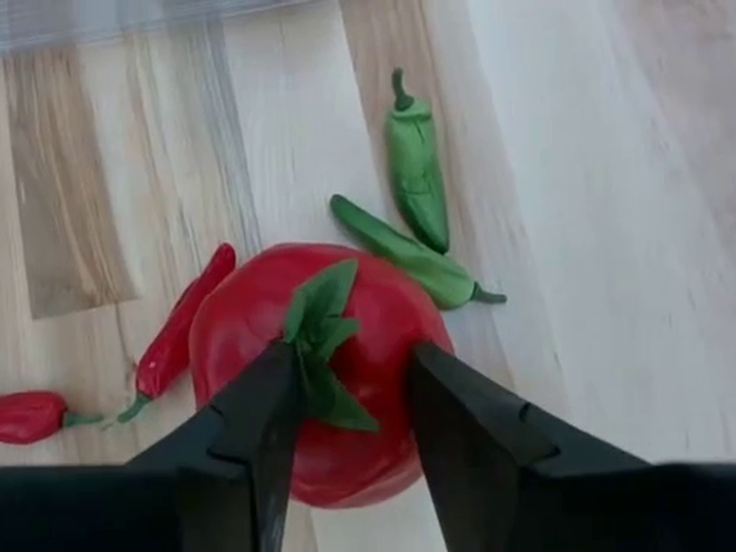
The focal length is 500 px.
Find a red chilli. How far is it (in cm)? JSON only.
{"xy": [163, 365], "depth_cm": 15.6}
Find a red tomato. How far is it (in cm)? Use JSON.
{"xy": [356, 466], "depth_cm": 10.2}
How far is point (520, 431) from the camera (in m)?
0.066
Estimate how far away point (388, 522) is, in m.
0.156
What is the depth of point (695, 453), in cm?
14.8
